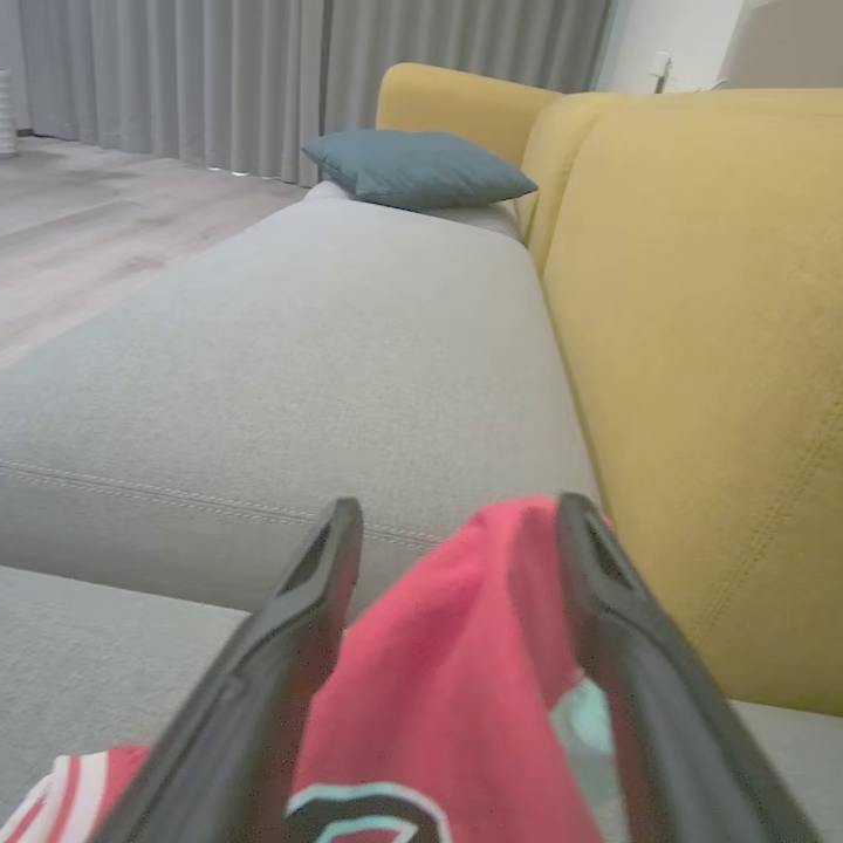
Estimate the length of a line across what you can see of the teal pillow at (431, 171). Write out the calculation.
Actual size ≈ 52.4 cm
Endpoints: (320, 166), (526, 176)
Size in the image = √((526 - 320)² + (176 - 166)²) = 206 px
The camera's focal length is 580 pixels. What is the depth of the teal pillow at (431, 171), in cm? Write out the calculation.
Distance = focal length × actual size / size in the image = 580 × 52.4 / 206 = 147.5 cm
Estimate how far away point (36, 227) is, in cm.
185.4
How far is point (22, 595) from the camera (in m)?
0.286
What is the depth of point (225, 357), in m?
0.528
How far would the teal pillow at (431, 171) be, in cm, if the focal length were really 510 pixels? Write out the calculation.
Distance = focal length × actual size / size in the image = 510 × 52.4 / 206 = 129.7 cm
